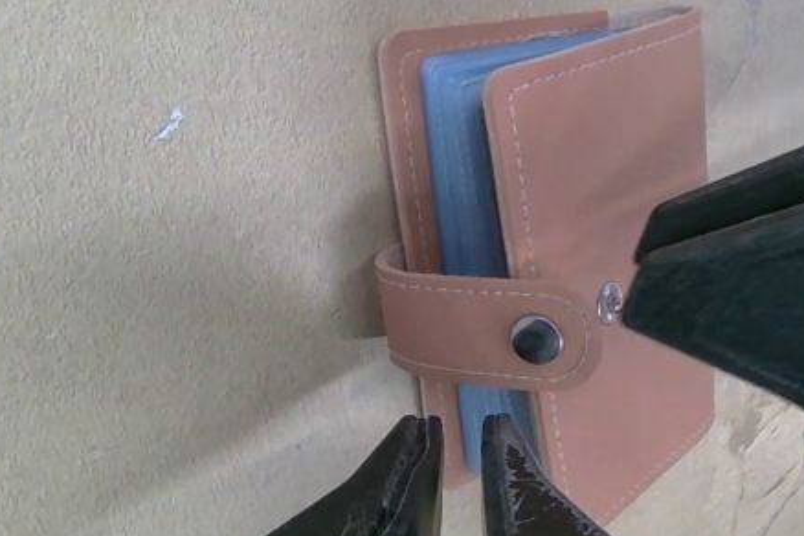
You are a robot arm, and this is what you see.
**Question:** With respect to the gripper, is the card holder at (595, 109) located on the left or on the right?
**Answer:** Right, judging by the image.

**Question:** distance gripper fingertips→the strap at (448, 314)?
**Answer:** The fingertips are 2.2 centimetres from the strap at (448, 314).

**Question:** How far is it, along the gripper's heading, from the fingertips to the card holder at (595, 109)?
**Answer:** 4.9 centimetres from the fingertips.

